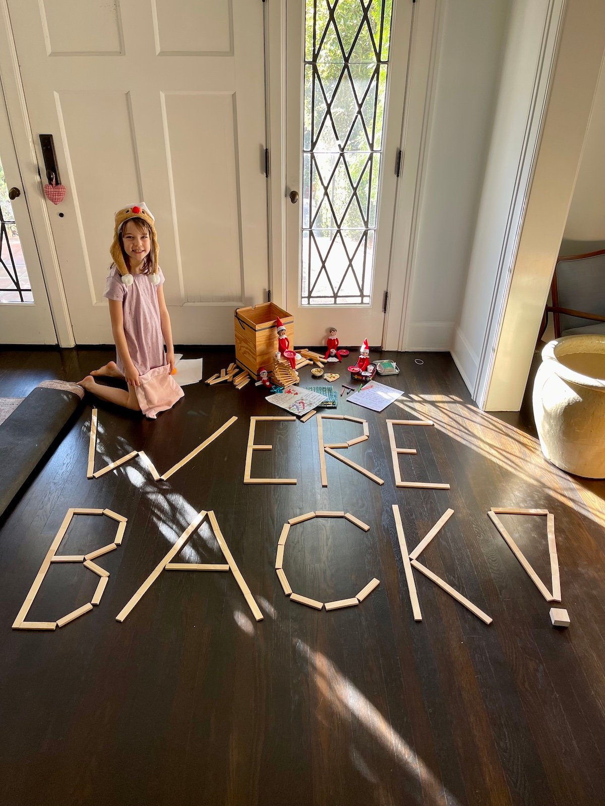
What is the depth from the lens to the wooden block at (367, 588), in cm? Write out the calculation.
Opposite edges: (357, 600), (378, 579)
Real size parallel to the image plane ~ 10.8 cm
Size in the image = sqrt((378 - 357)**2 + (600 - 579)**2) = 30 px
Focal length ~ 540 px
Depth = focal length * real size / size in the image = 540 * 10.8 / 30 = 194.4 cm
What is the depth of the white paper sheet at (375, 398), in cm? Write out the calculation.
Opposite edges: (347, 399), (403, 392)
Real size parallel to the image plane ~ 33.4 cm
Size in the image = sqrt((403 - 347)**2 + (399 - 392)**2) = 56 px
Depth = focal length * real size / size in the image = 540 * 33.4 / 56 = 322.1 cm
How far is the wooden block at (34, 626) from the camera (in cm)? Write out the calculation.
Opposite edges: (12, 625), (56, 626)
Real size parallel to the image plane ~ 14.7 cm
Size in the image = sqrt((56 - 12)**2 + (626 - 625)**2) = 44 px
Depth = focal length * real size / size in the image = 540 * 14.7 / 44 = 180.4 cm
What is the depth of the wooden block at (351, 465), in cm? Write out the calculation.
Opposite edges: (324, 448), (383, 484)
Real size parallel to the image plane ~ 33.0 cm
Size in the image = sqrt((383 - 324)**2 + (484 - 448)**2) = 69 px
Depth = focal length * real size / size in the image = 540 * 33.0 / 69 = 258.3 cm
